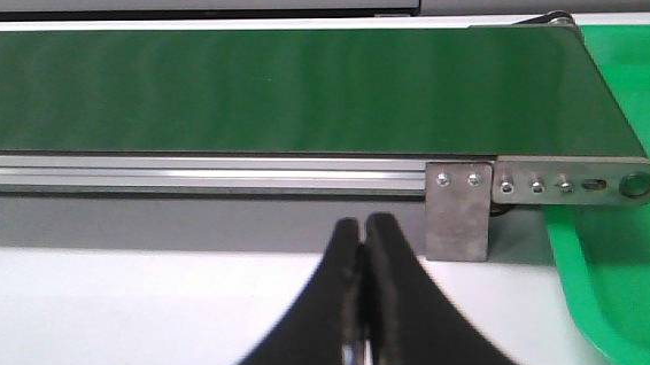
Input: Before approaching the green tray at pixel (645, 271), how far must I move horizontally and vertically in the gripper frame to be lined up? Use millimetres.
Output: Move 146 mm to the right and 116 mm down.
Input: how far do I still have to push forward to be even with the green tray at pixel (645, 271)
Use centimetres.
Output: Approx. 15.4 cm.
